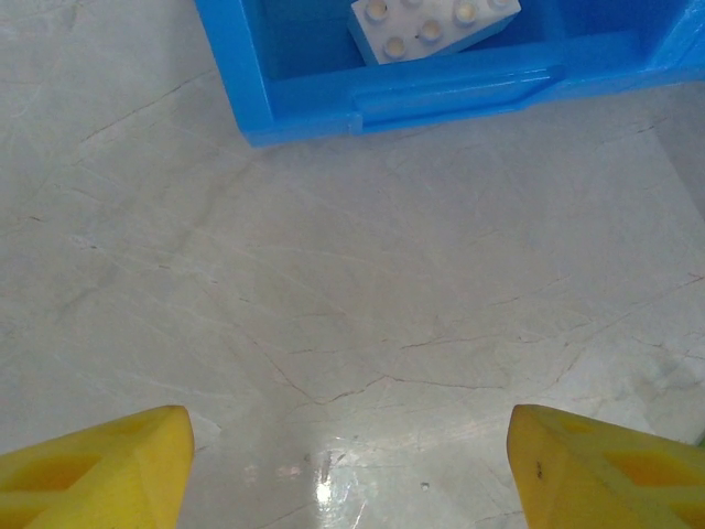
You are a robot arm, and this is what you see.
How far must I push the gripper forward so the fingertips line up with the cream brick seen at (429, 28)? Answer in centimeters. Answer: 12.9 cm.
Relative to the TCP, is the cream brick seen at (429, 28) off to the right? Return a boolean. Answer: True
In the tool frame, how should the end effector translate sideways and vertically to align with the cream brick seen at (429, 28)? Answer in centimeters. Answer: Right 3.3 cm, up 8.3 cm.
